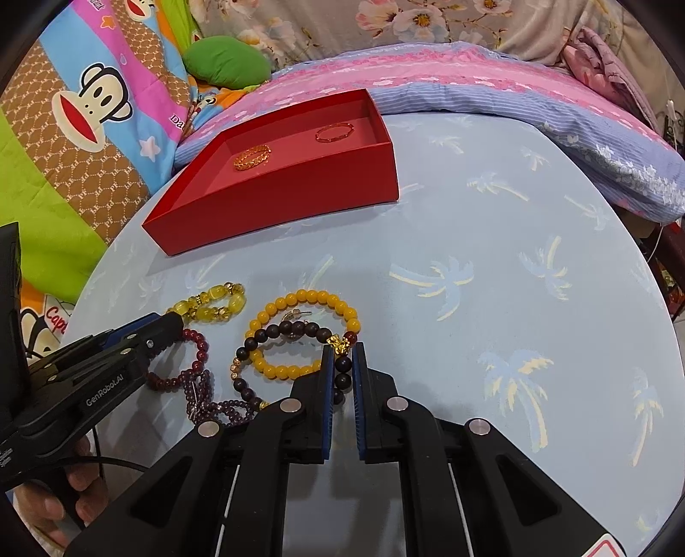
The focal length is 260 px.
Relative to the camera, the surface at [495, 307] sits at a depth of 12.9 cm.
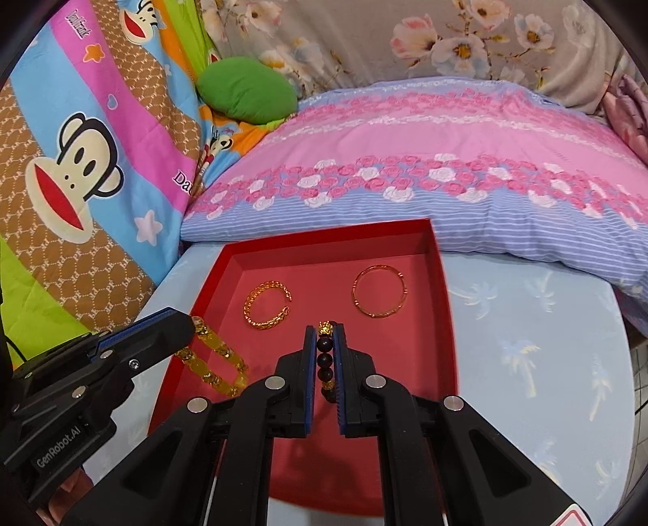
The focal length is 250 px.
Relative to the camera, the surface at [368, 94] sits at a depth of 67.9 cm.
